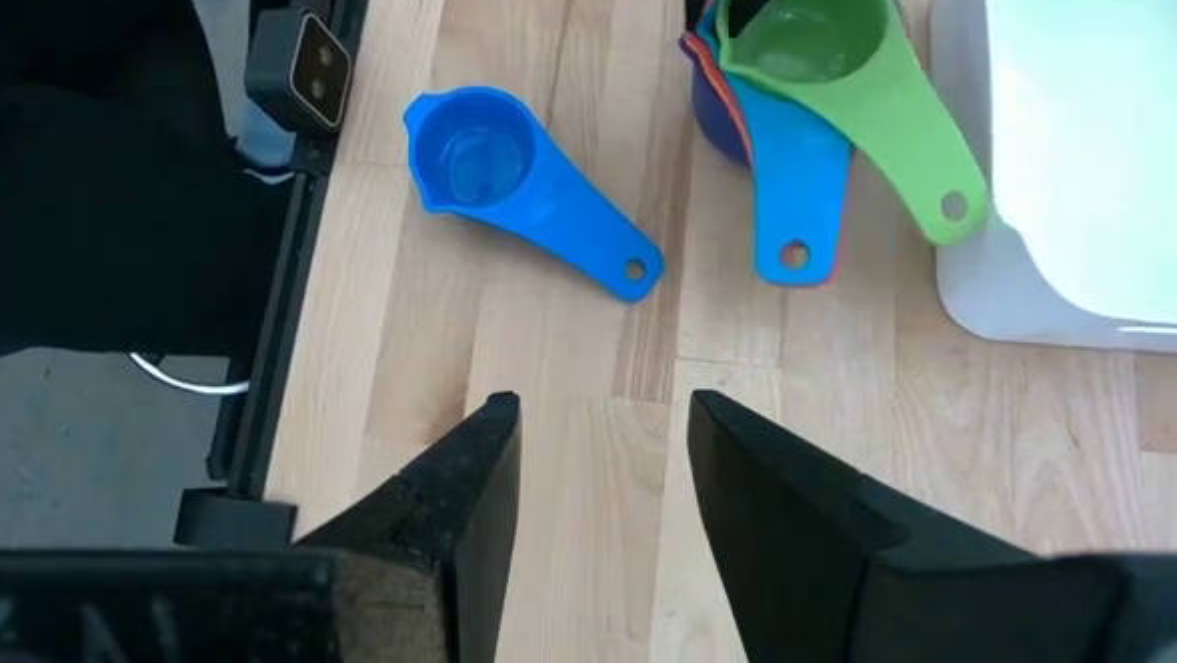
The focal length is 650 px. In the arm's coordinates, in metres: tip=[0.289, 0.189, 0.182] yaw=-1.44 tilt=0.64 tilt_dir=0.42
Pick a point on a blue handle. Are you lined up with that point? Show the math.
Blue handle: at (799, 203)
Where the gripper would land if lowered straight down: (649, 451)
Offset right in the picture ≈ 0.060 m
Offset up in the picture ≈ 0.089 m
Picture right, in the arm's axes = (cos(yaw), sin(yaw)) = (cos(-1.44), sin(-1.44)) = (0.130, -0.991)
Picture up, in the arm's axes = (-sin(yaw), cos(yaw)) = (0.991, 0.130)
Move = offset right × picture right + offset up × picture up = 0.060 × (0.130, -0.991) + 0.089 × (0.991, 0.130) = (0.096, -0.048) m
New position = tip + move = (0.289, 0.189) + (0.096, -0.048) = (0.385, 0.141) m
Distance to move = √(0.096² + (-0.048)²) = 0.107 m
Lined up (within 0.02 m)? 0.107 ≥ 0.02, so no
